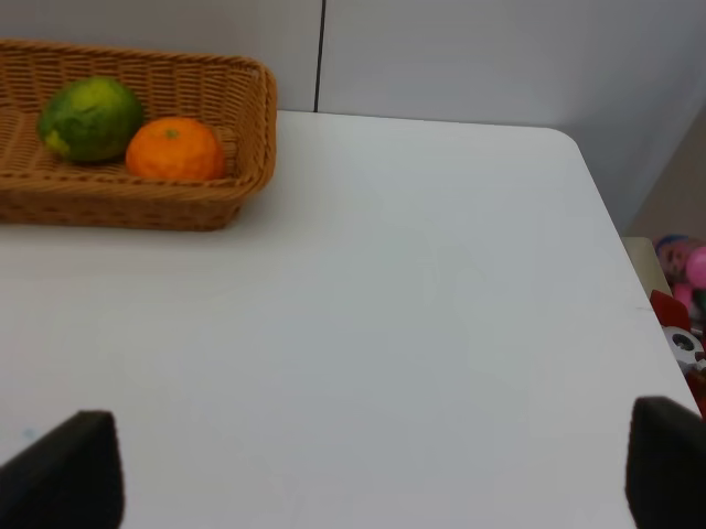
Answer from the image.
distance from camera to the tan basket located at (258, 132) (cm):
56.0
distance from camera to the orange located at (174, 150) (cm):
51.0
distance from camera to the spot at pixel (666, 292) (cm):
64.6
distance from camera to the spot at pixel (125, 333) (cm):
46.6
